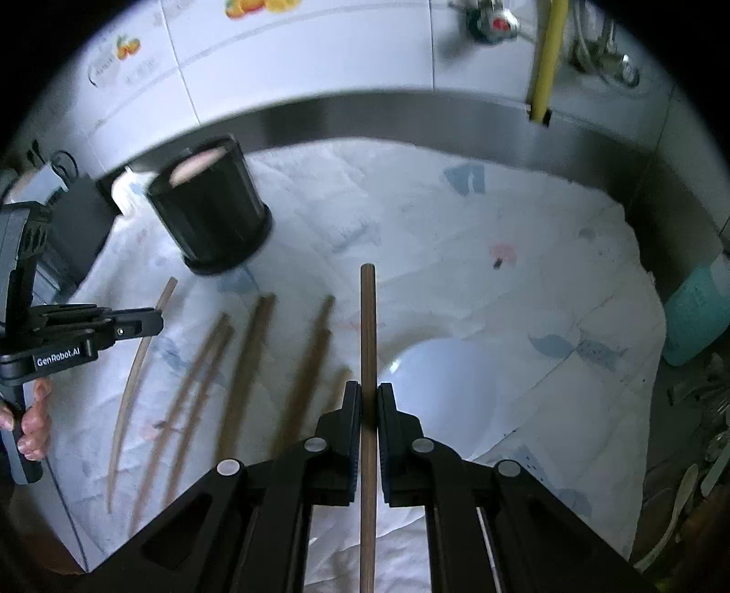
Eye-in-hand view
- lens-to-darker brown chopstick at (367, 319) distance: 142 millimetres
- closer one (the white plate at (447, 392), the holder at (210, 214)): the white plate
- farthest of the spot at (539, 184) and the spot at (174, 381): the spot at (539, 184)
- the white cloth at (456, 255) depth value: 232 millimetres
- foreground pick, the spot at (393, 539) vs the spot at (591, 253): the spot at (393, 539)
